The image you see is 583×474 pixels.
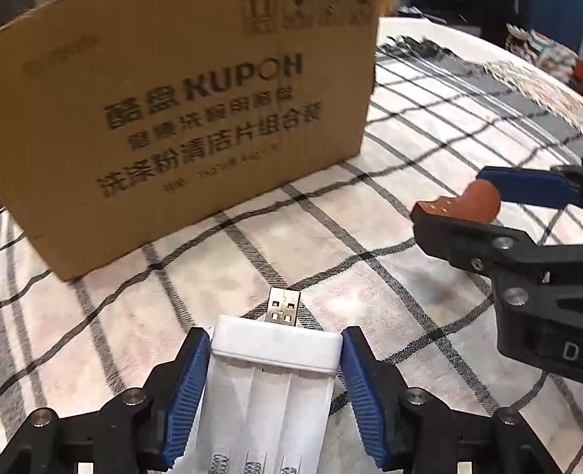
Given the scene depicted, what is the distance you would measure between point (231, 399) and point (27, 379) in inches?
5.09

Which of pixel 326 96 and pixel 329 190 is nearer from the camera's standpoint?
pixel 326 96

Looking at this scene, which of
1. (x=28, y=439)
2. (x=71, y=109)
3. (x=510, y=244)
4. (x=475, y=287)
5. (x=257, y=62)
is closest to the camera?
(x=28, y=439)

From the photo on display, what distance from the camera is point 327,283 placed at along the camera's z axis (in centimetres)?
17.4

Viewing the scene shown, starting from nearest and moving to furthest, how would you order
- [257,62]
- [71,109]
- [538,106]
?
1. [71,109]
2. [257,62]
3. [538,106]

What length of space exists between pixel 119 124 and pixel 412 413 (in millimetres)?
156

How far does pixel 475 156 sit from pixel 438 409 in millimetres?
262

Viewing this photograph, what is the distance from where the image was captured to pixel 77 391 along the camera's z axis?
0.127 m

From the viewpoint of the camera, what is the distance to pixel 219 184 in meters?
0.190

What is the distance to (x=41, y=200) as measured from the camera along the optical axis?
4.93 inches

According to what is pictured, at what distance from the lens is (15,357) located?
0.436 feet

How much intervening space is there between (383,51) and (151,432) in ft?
1.813

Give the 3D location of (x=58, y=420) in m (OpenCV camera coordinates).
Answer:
(-0.061, 0.047, 0.059)

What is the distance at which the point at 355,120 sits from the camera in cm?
21.6

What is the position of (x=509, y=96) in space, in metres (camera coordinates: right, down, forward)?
(0.328, -0.213, 0.377)

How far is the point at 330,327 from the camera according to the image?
0.157 m

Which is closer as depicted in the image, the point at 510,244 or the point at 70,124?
the point at 510,244

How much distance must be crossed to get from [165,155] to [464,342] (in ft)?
0.602

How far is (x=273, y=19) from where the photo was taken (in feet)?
0.437

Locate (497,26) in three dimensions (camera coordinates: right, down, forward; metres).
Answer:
(2.293, -2.336, 2.514)

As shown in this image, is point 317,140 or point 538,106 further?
point 538,106

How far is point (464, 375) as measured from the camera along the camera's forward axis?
0.137 metres

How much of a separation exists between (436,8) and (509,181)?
3.715m
